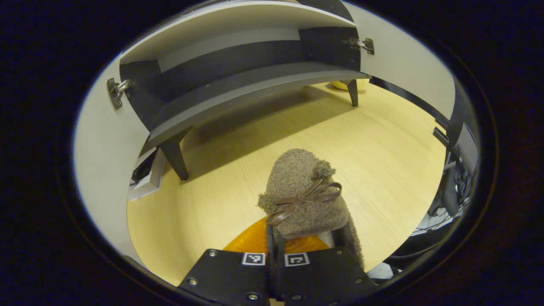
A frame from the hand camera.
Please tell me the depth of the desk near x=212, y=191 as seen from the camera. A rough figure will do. 18 centimeters
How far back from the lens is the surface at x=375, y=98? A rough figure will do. 32 centimeters
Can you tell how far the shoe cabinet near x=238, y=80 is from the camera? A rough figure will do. 20 centimeters
